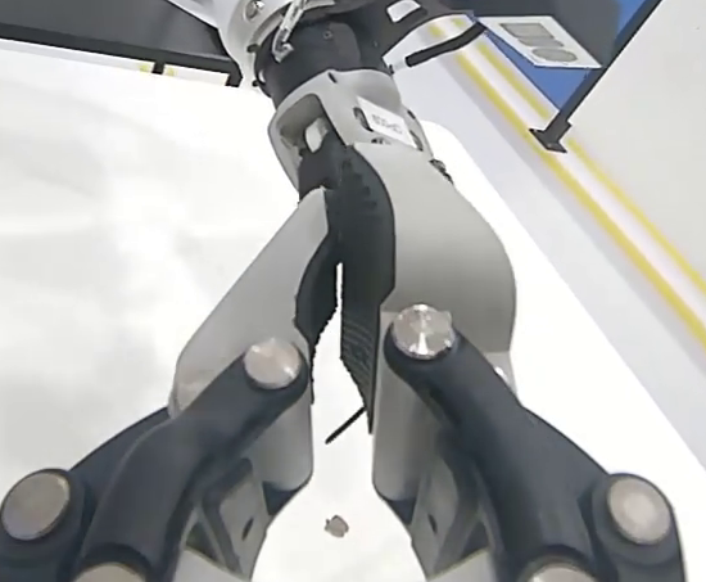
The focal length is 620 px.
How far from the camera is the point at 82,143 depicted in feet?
1.455

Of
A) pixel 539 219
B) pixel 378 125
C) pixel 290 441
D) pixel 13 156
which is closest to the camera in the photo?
pixel 290 441

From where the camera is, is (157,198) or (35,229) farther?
(157,198)

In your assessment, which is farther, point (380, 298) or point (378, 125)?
point (378, 125)

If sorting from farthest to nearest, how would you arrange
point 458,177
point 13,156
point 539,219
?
point 539,219
point 458,177
point 13,156

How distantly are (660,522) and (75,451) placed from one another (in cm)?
30.1

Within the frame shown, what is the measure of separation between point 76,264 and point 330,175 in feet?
0.720

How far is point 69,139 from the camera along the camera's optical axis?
441 millimetres

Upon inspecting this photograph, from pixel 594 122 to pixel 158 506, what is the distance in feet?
5.742

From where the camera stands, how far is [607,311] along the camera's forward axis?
1766 mm

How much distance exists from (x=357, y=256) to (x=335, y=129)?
136mm

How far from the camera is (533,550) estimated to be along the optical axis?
0.069 meters

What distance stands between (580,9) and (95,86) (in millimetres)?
404

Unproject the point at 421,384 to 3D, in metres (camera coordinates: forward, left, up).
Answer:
(0.085, -0.008, -0.013)

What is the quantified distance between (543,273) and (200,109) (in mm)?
353

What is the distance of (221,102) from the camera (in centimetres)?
54.3

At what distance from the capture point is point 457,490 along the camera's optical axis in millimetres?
83

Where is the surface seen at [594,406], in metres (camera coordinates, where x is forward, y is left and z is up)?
(0.515, -0.185, -0.093)

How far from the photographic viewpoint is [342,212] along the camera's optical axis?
0.114 m

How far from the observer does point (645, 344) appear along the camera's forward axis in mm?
1730

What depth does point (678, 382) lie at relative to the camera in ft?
5.590

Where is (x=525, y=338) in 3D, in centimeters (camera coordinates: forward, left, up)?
(52.9, -13.6, -4.3)

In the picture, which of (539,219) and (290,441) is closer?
(290,441)
